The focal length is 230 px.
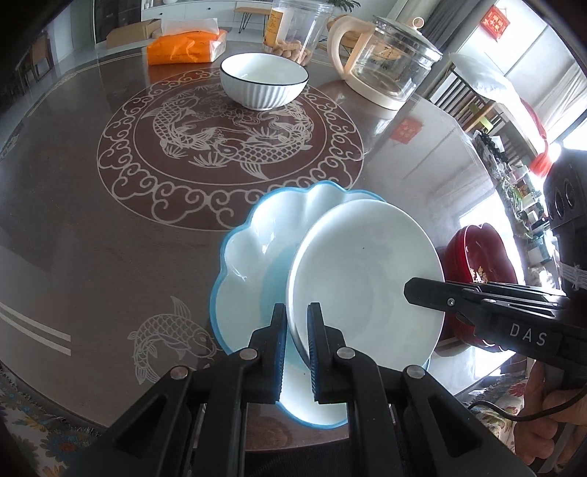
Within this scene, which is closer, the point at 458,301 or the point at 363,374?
the point at 363,374

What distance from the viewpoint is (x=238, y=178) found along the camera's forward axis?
0.693 feet

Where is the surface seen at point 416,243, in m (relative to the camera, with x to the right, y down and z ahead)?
(0.082, -0.006, 0.139)

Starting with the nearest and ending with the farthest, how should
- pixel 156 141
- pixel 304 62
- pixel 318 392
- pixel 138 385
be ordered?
pixel 318 392
pixel 138 385
pixel 156 141
pixel 304 62

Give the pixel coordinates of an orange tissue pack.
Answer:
(187,46)

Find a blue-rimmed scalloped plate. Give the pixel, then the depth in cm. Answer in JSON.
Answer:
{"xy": [256, 235], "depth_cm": 14.9}

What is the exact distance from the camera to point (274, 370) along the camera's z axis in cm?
7.3

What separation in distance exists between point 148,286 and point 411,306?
0.668 ft

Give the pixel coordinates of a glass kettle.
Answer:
[388, 62]

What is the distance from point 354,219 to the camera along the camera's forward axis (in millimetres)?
136

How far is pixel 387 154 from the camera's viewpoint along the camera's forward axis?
0.297 metres

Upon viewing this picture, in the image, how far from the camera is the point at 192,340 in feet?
0.496

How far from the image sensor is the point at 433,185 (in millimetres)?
307

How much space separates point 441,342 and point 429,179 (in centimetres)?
25.0

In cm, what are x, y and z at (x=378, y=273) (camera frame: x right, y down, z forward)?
(5.9, 1.5, 15.4)

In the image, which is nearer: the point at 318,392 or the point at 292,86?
the point at 318,392

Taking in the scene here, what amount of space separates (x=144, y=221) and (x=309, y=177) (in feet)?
0.569

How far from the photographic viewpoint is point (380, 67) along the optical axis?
0.976ft

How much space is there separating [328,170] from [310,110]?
12.0 cm

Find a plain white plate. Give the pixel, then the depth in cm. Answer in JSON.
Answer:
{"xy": [363, 278], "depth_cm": 15.4}

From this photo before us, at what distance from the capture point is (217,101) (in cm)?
24.6
